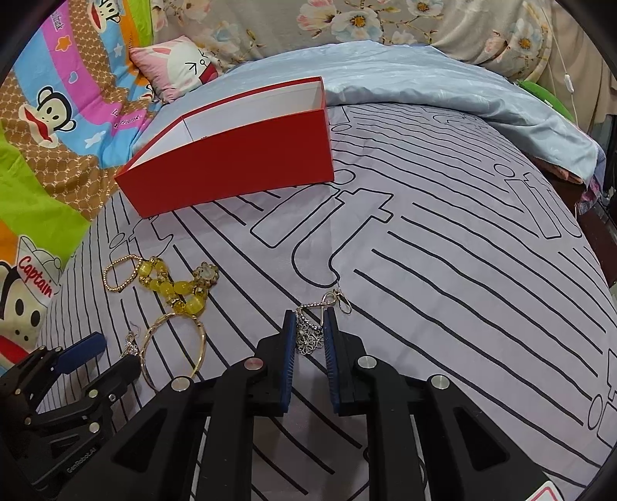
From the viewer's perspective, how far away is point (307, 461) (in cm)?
8.2

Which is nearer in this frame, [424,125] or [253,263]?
[253,263]

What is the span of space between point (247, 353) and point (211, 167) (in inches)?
6.02

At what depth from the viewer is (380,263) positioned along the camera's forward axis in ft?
0.463

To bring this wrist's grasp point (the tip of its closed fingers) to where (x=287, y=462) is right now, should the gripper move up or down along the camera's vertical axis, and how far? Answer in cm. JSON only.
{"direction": "down", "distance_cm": 6.0}

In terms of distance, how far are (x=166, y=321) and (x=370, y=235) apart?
0.155 metres

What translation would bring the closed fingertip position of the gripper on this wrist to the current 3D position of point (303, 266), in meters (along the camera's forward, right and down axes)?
(0.021, -0.005, -0.032)

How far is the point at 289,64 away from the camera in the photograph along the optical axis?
1.986ft

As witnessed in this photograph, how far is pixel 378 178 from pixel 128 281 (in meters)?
0.242

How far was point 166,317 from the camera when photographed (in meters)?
0.145

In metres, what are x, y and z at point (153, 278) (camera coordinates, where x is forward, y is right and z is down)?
(0.170, -0.131, 0.016)

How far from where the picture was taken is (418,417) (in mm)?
61

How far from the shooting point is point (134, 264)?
186 mm

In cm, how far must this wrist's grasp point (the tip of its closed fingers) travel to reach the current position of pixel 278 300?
2.6

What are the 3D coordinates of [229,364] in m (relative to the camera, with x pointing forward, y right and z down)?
(0.120, -0.045, 0.059)

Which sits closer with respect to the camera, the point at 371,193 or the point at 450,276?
the point at 450,276

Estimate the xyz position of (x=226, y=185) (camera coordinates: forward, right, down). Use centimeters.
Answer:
(20.0, -7.5, -6.7)

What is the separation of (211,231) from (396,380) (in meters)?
0.175

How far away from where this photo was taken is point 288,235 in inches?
6.64

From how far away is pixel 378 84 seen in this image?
11.90 inches

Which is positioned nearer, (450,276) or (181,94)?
(450,276)

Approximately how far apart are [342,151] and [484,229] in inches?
6.19

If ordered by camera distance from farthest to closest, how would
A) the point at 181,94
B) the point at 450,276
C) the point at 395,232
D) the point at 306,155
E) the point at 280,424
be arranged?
the point at 181,94
the point at 306,155
the point at 395,232
the point at 450,276
the point at 280,424

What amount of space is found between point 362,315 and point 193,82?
1.065 m

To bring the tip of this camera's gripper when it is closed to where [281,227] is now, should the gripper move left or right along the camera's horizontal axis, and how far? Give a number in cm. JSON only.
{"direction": "left", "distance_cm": 2.2}

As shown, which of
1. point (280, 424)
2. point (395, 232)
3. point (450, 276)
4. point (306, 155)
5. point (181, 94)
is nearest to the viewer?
point (280, 424)

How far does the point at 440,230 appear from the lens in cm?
14.6
